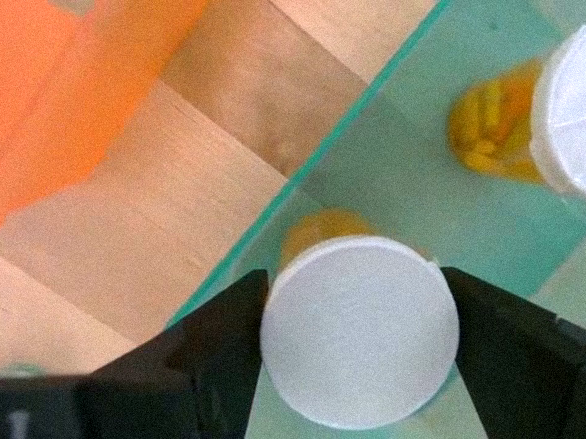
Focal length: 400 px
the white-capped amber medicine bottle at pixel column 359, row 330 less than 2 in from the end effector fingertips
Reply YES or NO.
YES.

